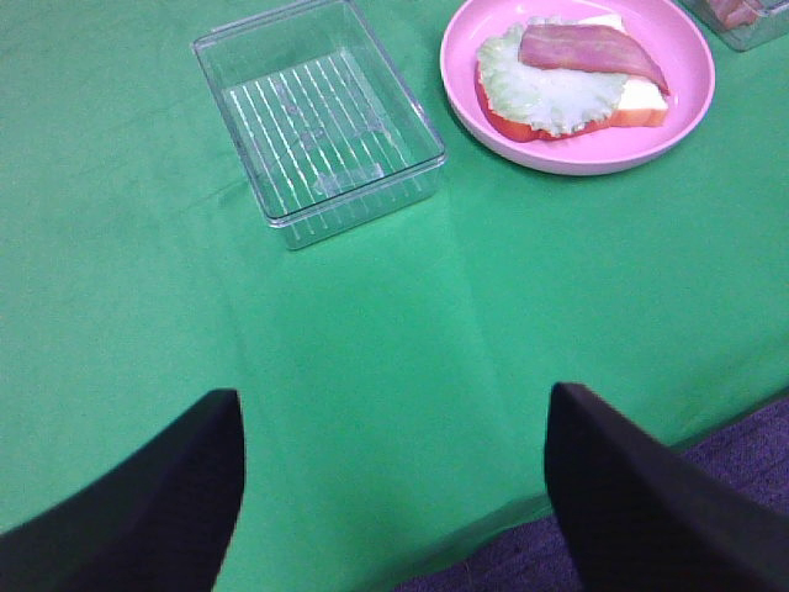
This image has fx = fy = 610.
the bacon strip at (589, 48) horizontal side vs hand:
Right.
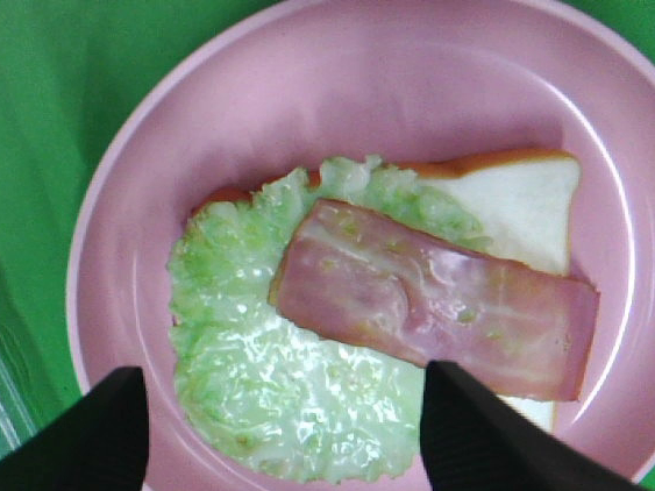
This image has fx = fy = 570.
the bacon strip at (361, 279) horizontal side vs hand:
Right.
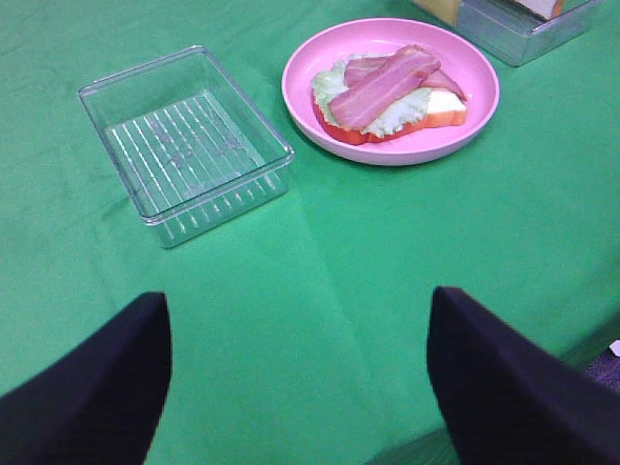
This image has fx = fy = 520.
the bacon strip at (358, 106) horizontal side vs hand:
Right.
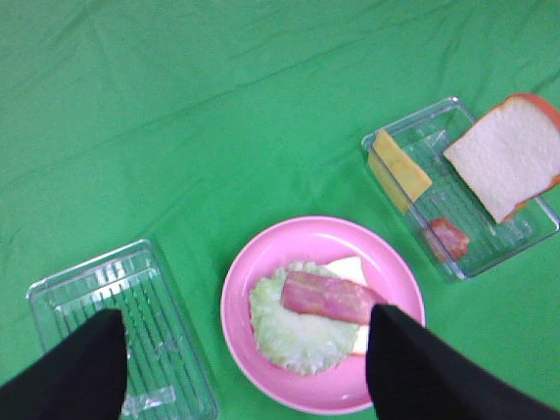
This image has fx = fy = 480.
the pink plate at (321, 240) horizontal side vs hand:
Right.
